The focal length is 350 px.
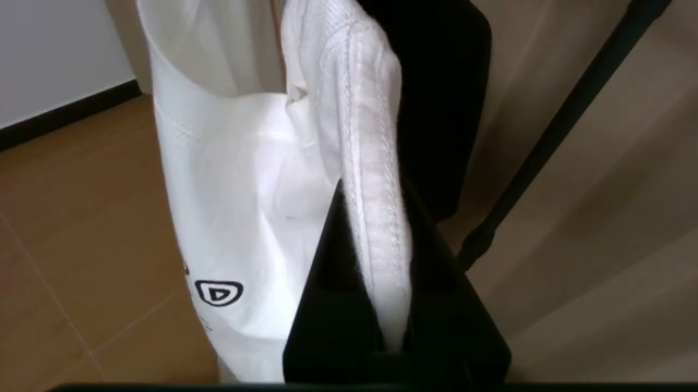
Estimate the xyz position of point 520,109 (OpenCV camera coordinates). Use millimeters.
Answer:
(281, -142, 565)

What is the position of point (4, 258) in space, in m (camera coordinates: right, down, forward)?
(-1.105, 0.199, 1.109)

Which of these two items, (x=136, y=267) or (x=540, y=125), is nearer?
(x=540, y=125)

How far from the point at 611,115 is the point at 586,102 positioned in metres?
0.237

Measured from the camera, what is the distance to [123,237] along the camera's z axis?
3.950ft

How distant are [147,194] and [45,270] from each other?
39.0cm

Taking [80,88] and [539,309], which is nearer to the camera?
[539,309]

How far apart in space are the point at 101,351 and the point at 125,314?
112 mm

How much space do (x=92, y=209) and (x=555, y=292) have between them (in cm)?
147.5

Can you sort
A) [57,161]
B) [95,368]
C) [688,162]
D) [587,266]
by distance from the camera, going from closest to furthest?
[688,162], [587,266], [95,368], [57,161]

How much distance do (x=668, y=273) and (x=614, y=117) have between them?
0.974ft

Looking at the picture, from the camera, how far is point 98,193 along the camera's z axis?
1294 millimetres

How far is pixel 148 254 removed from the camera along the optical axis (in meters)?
1.183

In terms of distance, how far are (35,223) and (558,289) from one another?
1.604m

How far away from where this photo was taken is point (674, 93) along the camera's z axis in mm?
416

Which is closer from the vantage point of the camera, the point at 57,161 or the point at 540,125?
the point at 540,125

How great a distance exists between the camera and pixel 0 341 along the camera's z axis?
3.177 ft

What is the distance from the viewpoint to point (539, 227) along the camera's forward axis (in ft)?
2.260

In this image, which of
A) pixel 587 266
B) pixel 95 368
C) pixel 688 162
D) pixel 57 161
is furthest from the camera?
pixel 57 161

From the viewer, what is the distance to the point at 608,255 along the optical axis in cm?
62.2

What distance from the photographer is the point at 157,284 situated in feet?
3.700

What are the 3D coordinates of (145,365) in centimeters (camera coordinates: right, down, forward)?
(-57.6, 48.2, 98.5)

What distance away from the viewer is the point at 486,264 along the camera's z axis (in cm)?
86.5
